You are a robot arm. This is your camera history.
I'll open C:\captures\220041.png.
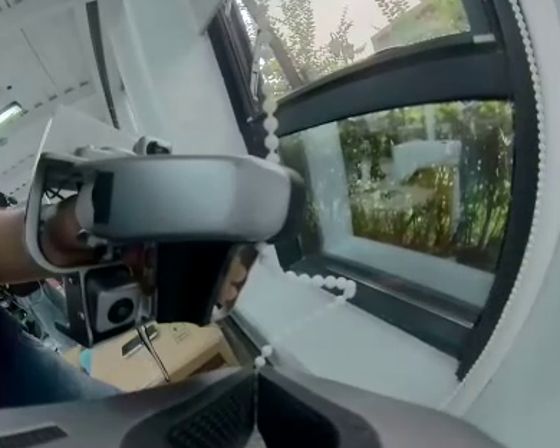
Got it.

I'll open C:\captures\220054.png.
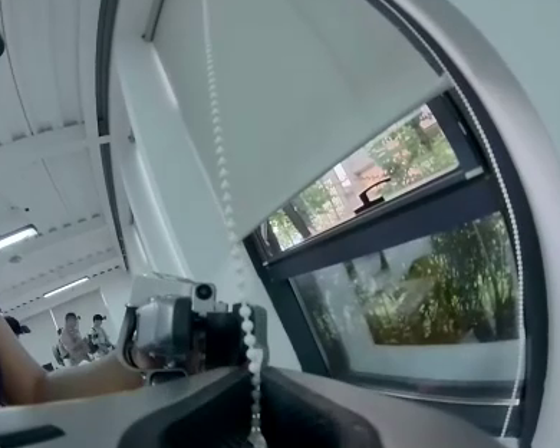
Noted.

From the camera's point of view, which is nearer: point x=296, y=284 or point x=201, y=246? Point x=201, y=246
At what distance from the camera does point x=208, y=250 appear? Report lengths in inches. 29.1 inches
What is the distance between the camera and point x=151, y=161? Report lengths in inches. 29.0 inches
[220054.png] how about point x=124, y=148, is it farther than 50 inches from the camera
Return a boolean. True
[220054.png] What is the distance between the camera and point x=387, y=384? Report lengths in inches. 25.8 inches
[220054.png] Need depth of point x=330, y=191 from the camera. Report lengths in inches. 31.6 inches
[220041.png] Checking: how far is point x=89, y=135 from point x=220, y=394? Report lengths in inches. 6.0 inches
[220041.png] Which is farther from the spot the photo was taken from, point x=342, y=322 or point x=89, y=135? Point x=342, y=322
